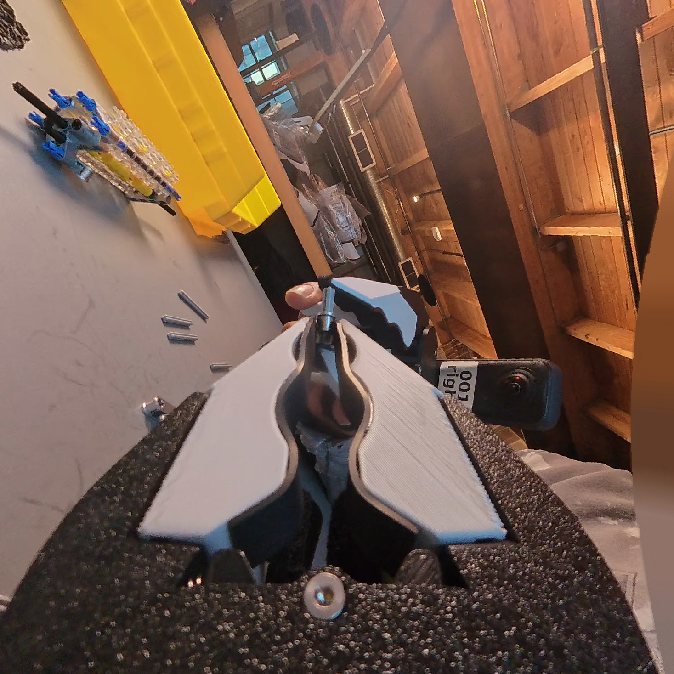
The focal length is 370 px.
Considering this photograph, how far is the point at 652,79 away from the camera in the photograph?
2703 millimetres

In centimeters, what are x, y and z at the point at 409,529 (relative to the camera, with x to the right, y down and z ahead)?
(1.3, 3.5, 6.3)

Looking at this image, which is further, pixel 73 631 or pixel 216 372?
pixel 216 372

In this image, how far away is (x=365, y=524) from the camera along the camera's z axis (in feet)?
0.231

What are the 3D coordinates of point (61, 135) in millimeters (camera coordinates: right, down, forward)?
(-147, -106, 204)

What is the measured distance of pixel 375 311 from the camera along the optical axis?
0.605 ft

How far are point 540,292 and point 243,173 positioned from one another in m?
4.678

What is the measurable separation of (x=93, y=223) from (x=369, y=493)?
235 millimetres

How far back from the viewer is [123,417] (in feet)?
0.526

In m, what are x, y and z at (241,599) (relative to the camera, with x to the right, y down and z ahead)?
(-0.013, 0.037, 0.049)

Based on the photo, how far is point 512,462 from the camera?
0.252ft

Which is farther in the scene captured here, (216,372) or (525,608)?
(216,372)

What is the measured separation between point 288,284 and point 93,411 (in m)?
0.655

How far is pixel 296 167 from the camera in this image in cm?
85.5

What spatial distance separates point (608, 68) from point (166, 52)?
10.298 ft

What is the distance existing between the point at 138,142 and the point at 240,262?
400 mm

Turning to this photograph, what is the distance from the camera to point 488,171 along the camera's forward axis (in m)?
3.989

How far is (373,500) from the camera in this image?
0.068m

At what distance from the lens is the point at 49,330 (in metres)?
0.145

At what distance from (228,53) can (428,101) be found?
3820 millimetres
